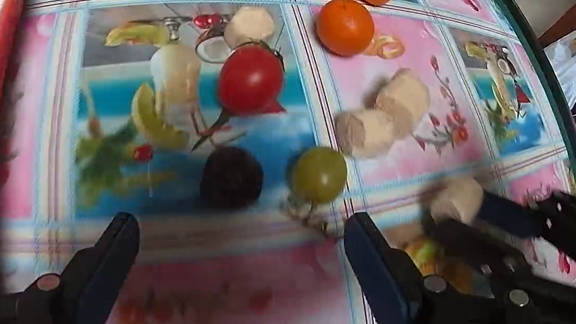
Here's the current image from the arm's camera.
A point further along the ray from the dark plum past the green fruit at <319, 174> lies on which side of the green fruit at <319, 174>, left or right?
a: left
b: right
b
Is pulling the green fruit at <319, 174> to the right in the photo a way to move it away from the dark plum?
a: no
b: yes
b
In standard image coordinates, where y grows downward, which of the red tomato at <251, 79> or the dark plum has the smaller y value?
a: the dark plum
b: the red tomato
b
